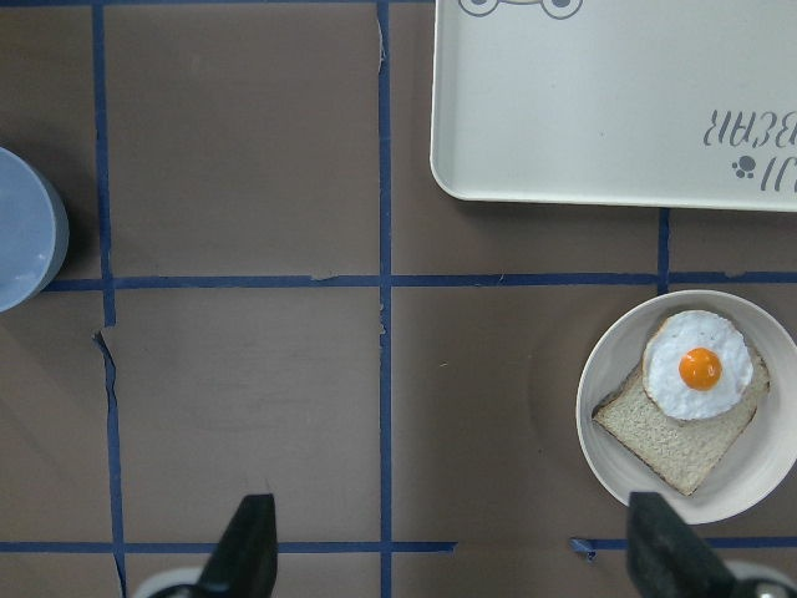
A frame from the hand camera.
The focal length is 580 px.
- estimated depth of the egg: 475 mm
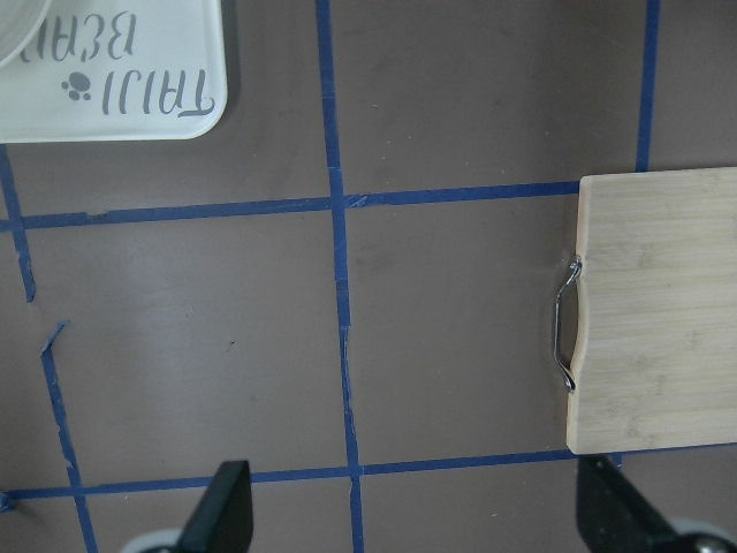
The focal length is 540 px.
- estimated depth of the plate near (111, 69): 381 mm
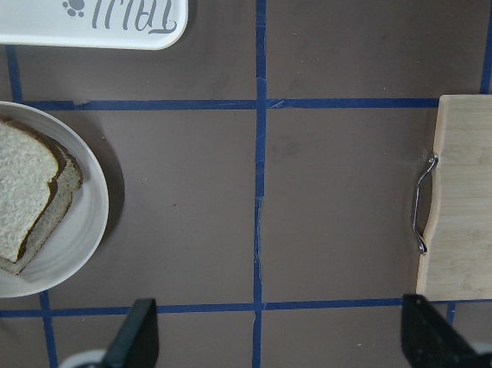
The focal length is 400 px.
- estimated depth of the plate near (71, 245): 426 mm
